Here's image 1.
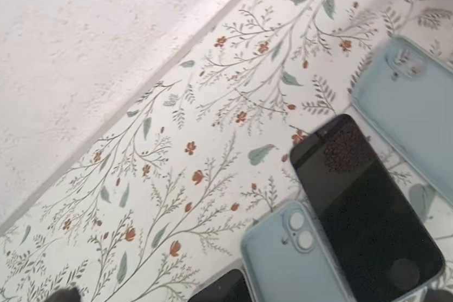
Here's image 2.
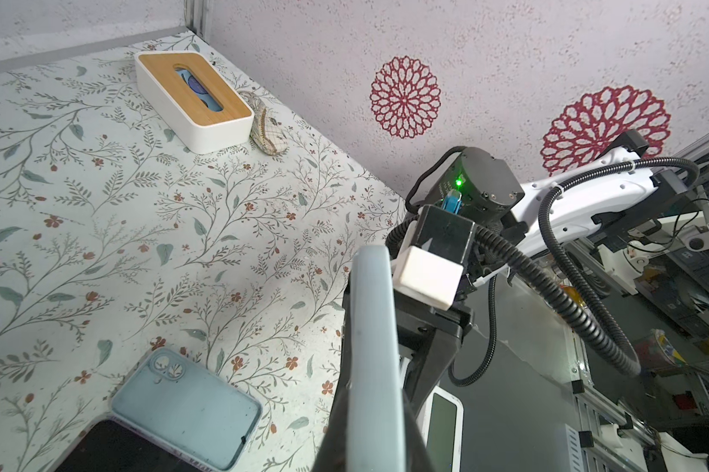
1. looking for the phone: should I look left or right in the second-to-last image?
Right
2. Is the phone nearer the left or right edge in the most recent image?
Left
